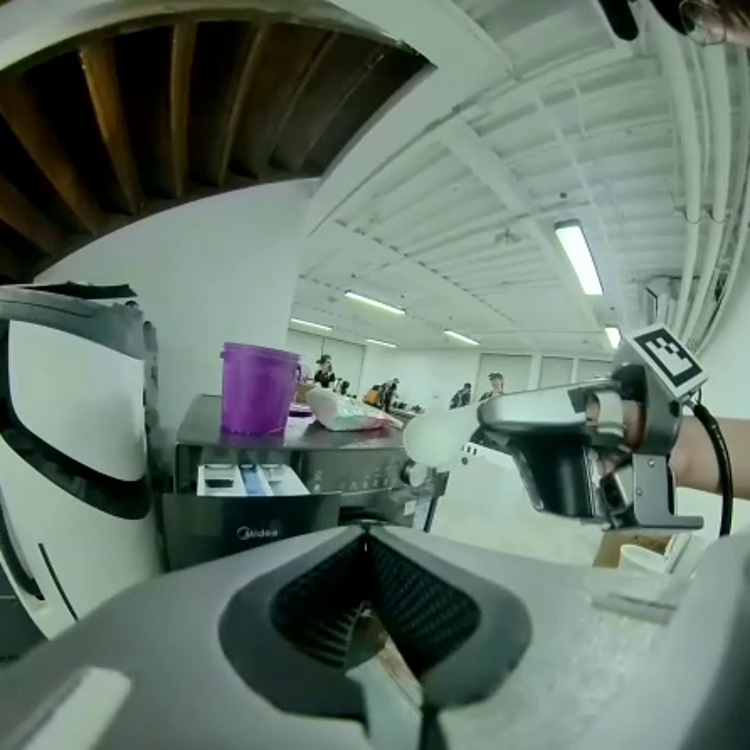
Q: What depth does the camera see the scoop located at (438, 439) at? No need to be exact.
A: That's 19 centimeters.
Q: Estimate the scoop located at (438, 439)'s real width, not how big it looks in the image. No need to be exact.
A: Just about 5 centimeters.
